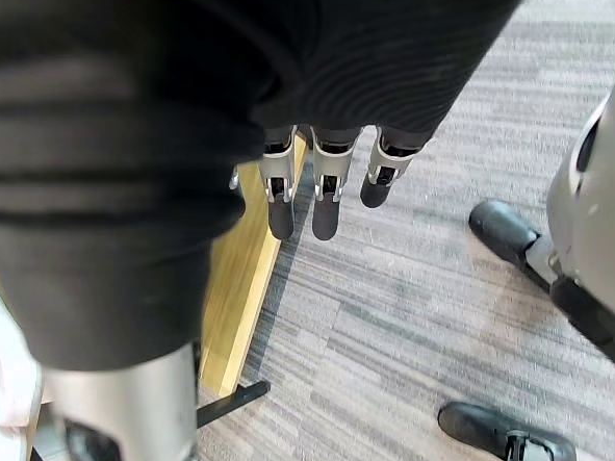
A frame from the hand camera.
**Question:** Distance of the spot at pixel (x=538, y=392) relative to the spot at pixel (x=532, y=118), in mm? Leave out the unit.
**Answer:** 429

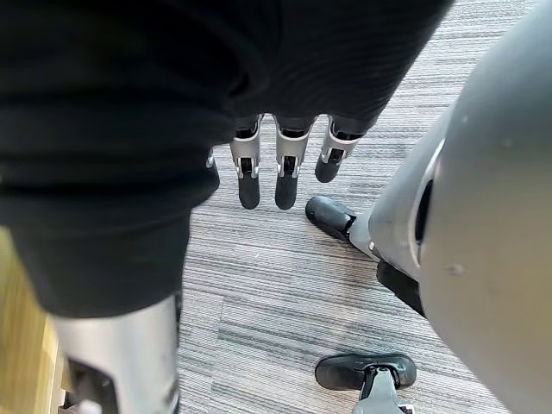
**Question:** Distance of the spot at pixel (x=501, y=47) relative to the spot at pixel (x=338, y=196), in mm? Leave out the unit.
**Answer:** 508

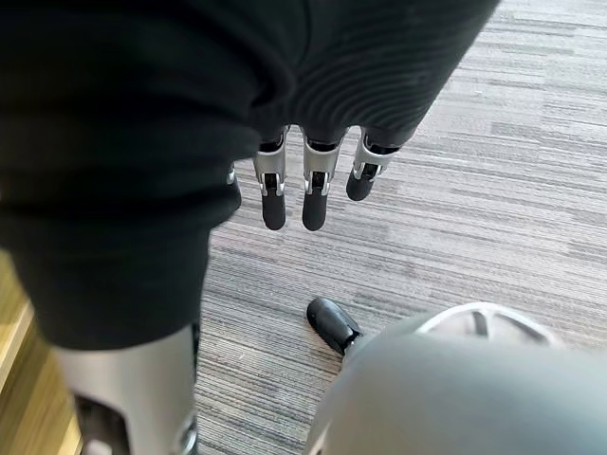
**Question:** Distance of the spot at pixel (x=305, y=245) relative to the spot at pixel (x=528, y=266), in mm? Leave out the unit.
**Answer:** 420

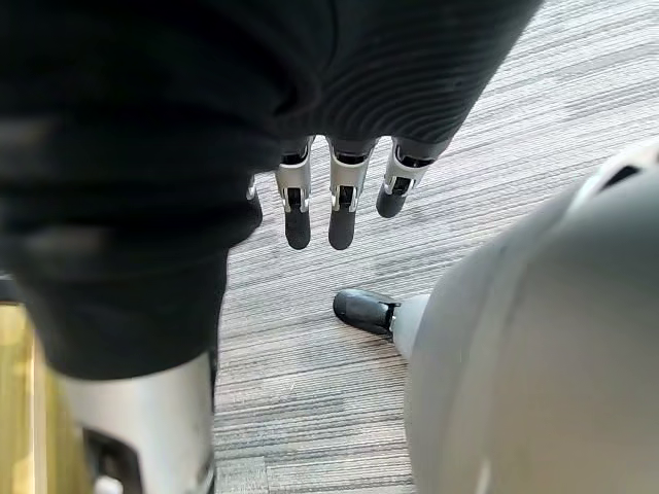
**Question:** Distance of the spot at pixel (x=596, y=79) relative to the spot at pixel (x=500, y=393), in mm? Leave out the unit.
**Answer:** 642

